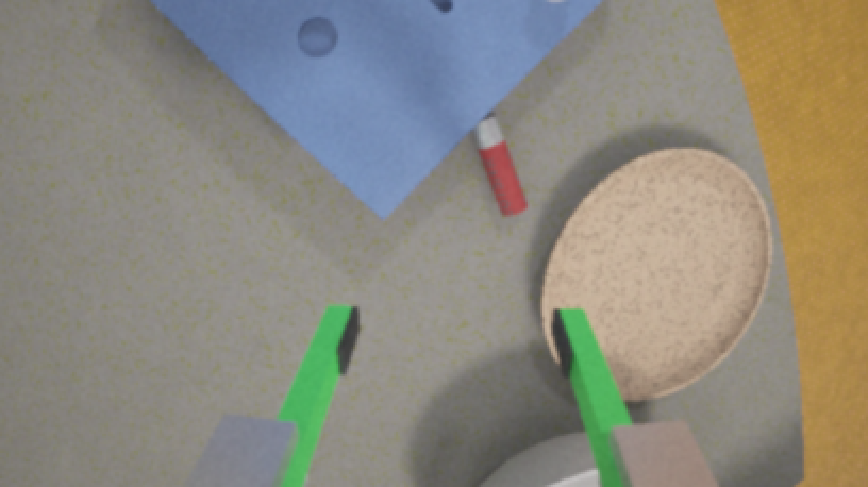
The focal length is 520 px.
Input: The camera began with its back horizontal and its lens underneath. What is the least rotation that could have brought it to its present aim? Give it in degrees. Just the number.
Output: 19
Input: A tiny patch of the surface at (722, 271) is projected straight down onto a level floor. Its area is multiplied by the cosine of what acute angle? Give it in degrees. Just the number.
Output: 0
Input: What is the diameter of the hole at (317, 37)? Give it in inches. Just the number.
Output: 0.6
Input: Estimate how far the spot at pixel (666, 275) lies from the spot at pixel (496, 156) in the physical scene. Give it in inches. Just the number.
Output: 5.2
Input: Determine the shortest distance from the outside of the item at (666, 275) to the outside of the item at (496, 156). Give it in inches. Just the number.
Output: 0.8
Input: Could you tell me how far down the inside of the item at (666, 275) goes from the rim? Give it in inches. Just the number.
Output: 0.5
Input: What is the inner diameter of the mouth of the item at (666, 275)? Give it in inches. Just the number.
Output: 5.9
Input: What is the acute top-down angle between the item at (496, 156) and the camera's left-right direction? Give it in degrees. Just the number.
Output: 68
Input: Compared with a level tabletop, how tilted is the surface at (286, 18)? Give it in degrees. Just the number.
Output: 0
